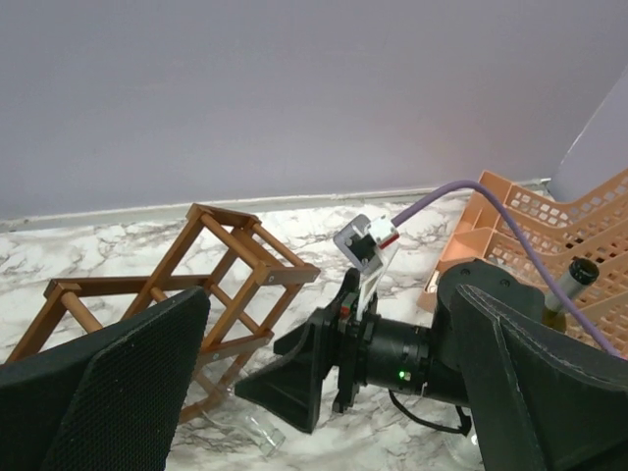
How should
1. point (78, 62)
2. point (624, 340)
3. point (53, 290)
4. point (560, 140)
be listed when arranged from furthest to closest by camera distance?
1. point (560, 140)
2. point (78, 62)
3. point (624, 340)
4. point (53, 290)

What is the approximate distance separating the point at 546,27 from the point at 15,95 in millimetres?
817

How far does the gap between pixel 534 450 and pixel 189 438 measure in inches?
21.68

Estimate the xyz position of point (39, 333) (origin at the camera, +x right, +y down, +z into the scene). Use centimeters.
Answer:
(-25.2, 9.0, 41.1)

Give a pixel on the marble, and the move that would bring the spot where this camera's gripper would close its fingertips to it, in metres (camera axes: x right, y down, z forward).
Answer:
(322, 449), offset (0.006, 0.261, 0.404)

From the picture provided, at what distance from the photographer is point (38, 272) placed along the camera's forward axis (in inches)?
27.08

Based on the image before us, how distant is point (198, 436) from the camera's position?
552 millimetres

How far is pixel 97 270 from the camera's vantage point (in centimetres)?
70.0

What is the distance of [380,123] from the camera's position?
2.531 feet

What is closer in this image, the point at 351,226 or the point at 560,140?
the point at 351,226

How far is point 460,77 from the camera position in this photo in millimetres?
730

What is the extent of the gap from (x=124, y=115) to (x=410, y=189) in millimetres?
568

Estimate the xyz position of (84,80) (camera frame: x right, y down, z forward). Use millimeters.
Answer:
(-313, -212, 609)

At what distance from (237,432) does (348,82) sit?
1.791 feet

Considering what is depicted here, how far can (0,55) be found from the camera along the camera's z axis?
56.5 cm

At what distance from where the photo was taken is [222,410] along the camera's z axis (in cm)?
57.5

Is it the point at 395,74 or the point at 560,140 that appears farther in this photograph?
the point at 560,140

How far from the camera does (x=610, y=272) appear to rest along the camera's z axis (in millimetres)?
574
